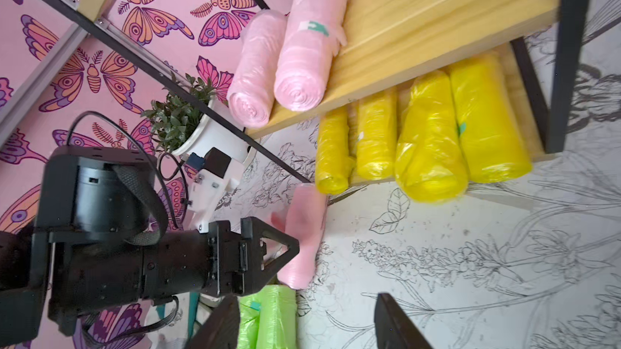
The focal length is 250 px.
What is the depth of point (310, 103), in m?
0.23
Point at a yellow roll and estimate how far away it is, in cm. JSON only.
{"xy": [490, 136], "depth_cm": 25.0}
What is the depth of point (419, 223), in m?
0.31
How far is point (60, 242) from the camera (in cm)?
18.4
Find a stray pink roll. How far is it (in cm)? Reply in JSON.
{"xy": [315, 37], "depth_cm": 22.0}
